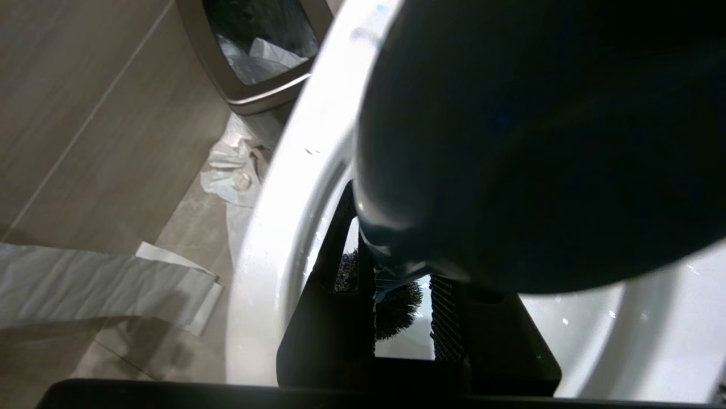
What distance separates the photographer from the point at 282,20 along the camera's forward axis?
602 millimetres

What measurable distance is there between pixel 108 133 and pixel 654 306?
0.679 meters

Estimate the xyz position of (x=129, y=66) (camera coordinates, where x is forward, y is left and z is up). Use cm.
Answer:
(51.2, 33.3, 18.9)

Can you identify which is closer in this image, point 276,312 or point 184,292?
point 276,312

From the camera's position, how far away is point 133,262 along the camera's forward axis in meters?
0.521

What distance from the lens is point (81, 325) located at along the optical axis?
637mm

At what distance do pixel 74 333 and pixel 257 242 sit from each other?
58.2 cm

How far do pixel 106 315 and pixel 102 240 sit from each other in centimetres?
16.0

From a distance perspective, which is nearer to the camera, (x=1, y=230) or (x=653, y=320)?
(x=653, y=320)

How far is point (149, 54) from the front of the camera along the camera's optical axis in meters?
0.534

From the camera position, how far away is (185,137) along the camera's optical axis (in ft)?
2.245

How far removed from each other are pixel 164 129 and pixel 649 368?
0.711 m

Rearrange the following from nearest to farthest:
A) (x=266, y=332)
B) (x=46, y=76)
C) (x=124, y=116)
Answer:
(x=266, y=332) → (x=46, y=76) → (x=124, y=116)

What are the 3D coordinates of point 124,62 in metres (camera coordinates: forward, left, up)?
(0.504, 0.334, 0.192)

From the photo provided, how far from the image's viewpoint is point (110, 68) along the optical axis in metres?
0.490

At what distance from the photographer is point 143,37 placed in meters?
0.512

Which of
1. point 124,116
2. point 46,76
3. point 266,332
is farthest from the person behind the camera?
point 124,116

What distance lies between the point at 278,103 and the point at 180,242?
424 mm

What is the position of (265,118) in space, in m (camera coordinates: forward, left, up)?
(0.500, 0.136, 0.113)

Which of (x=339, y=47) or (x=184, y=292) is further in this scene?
(x=184, y=292)

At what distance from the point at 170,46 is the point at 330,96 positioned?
1.293 feet

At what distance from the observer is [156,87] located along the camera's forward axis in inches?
22.62

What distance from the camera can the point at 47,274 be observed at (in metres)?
0.414
